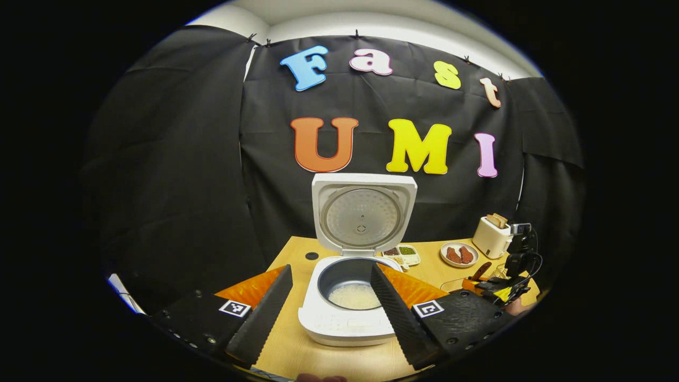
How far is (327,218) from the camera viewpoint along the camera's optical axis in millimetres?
390

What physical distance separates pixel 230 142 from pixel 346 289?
80.0 cm

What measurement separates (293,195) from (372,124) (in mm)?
531

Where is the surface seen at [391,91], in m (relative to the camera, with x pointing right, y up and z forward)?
(0.253, 0.548, 0.672)

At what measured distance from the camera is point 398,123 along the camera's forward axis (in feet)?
2.33

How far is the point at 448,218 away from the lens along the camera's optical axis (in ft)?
2.54

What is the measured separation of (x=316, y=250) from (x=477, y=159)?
0.96 metres

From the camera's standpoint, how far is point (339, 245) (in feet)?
1.41

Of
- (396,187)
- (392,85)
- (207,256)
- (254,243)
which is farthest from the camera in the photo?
(254,243)

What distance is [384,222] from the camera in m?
0.39

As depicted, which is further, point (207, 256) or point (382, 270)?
point (207, 256)

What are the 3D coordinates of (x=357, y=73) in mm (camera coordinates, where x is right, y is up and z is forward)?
(90, 673, 661)

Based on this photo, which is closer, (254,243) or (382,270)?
(382,270)

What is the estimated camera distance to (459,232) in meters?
0.77

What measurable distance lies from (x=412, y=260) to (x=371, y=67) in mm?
1022

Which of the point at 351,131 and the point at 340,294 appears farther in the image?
the point at 351,131

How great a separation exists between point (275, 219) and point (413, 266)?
27.22 inches

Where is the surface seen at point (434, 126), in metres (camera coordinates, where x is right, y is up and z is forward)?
(0.463, 0.358, 0.688)

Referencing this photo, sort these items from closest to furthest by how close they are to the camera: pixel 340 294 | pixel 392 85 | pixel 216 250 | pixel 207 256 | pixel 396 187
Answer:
1. pixel 396 187
2. pixel 340 294
3. pixel 207 256
4. pixel 216 250
5. pixel 392 85

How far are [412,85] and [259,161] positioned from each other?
0.87 m

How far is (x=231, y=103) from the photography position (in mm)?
580

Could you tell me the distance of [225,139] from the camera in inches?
23.91

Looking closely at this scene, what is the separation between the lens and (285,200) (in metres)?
0.80
